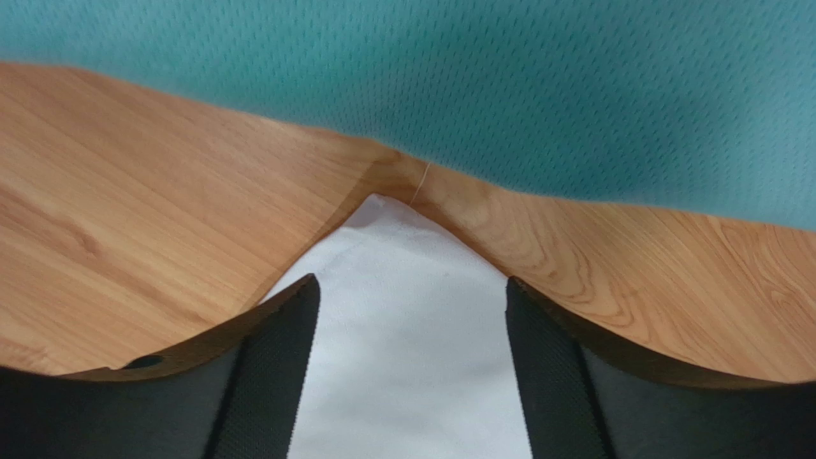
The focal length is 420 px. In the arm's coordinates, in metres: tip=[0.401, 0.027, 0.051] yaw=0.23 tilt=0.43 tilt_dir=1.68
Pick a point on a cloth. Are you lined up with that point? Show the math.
Cloth: at (409, 396)
Going straight down, the gripper lands at: (407, 238)
Error right in the picture ≈ 0.001 m
Error up in the picture ≈ -0.102 m
Picture right, in the arm's axes = (cos(yaw), sin(yaw)) = (cos(0.23), sin(0.23)) = (0.974, 0.228)
Picture up, in the arm's axes = (-sin(yaw), cos(yaw)) = (-0.228, 0.974)
Move = error right × picture right + error up × picture up = 0.001 × (0.974, 0.228) + (-0.102) × (-0.228, 0.974) = (0.024, -0.099) m
Target = tip + move = (0.401, 0.027) + (0.024, -0.099) = (0.425, -0.072) m
Length of the move = √(0.024² + (-0.099)²) = 0.102 m
Lined up (within 0.02 m)? 0.102 ≥ 0.02, so no
